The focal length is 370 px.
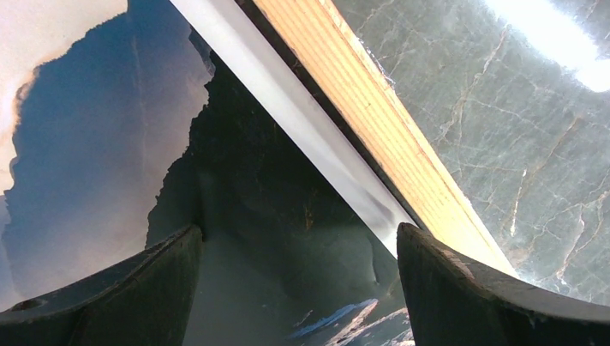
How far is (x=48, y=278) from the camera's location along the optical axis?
0.155 meters

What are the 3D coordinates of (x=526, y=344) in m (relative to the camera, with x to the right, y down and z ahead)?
(0.038, 0.030, 0.063)

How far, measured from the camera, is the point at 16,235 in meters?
0.147

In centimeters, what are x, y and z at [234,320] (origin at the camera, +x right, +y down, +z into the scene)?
(-3.3, 6.9, 17.1)

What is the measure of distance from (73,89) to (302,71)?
8.1 cm

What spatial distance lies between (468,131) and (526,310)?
0.322 feet

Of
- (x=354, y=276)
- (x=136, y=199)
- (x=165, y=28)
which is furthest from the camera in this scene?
(x=354, y=276)

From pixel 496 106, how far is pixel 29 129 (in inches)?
6.96

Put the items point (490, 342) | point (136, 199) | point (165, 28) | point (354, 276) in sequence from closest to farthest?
1. point (490, 342)
2. point (165, 28)
3. point (136, 199)
4. point (354, 276)

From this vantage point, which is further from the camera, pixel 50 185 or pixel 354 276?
pixel 354 276

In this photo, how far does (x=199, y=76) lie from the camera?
0.132 m

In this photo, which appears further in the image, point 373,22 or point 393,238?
point 393,238

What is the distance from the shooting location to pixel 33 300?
76 mm

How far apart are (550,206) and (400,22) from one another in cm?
10.9

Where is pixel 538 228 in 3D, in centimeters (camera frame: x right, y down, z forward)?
(10.9, 2.6, 17.1)

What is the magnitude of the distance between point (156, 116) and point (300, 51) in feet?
0.187

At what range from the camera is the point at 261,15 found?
0.127 m

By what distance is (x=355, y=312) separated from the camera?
0.176 m

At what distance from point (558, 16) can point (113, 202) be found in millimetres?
183

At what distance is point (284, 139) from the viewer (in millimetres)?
142

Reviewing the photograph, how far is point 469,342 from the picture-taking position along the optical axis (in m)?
0.084

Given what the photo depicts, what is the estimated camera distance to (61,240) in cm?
15.0
